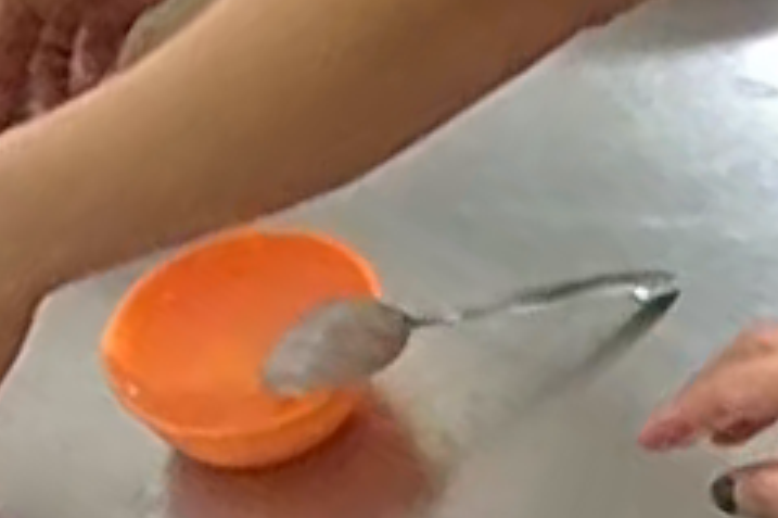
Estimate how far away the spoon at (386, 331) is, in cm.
74.7
